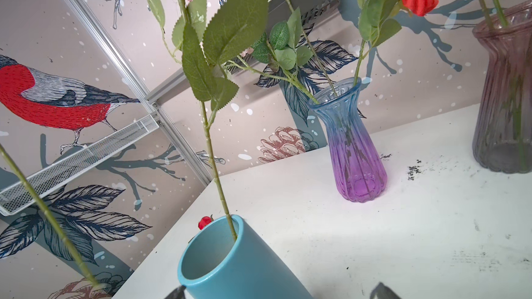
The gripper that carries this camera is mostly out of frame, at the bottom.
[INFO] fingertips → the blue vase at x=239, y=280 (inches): 3.4
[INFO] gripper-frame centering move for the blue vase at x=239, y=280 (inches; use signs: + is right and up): (-1.3, -2.3)
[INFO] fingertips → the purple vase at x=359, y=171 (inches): 13.9
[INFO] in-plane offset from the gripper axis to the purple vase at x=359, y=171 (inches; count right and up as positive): (6.2, -3.2)
